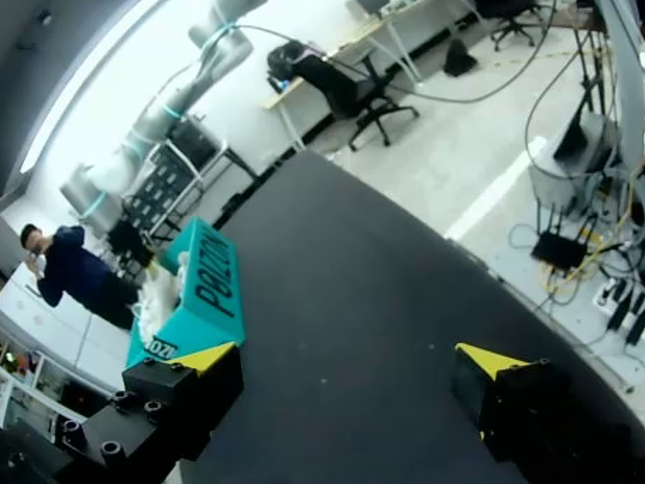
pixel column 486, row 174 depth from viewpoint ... 143 cm
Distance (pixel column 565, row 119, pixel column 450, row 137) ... 82 cm
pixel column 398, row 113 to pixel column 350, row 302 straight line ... 250 cm
